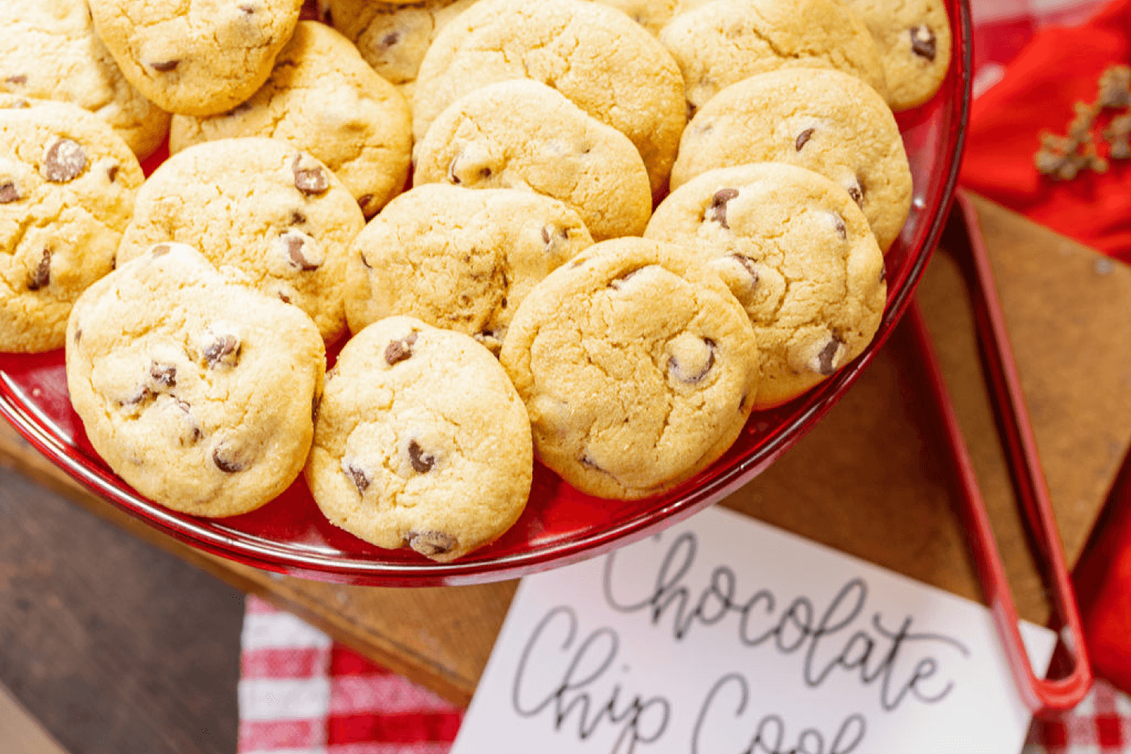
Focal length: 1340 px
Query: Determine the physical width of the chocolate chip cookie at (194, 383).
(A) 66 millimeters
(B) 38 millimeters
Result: A
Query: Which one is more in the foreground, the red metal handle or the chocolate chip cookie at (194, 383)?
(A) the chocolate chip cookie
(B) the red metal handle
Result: A
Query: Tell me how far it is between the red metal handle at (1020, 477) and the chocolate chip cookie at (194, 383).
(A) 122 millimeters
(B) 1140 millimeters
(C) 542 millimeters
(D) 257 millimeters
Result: D
